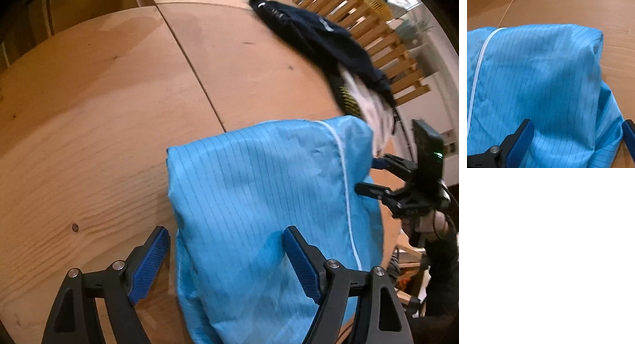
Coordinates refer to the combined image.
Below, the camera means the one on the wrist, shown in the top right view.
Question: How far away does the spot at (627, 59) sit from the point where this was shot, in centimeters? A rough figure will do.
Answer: Roughly 12 centimeters.

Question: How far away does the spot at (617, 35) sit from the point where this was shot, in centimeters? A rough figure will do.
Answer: Roughly 14 centimeters.

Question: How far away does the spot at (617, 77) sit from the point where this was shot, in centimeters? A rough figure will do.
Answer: Roughly 13 centimeters.

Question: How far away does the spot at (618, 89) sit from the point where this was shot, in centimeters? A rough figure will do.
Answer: Roughly 13 centimeters.

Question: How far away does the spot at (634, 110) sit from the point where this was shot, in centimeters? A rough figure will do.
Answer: Roughly 11 centimeters.

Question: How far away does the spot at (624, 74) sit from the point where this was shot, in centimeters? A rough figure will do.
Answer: Roughly 12 centimeters.

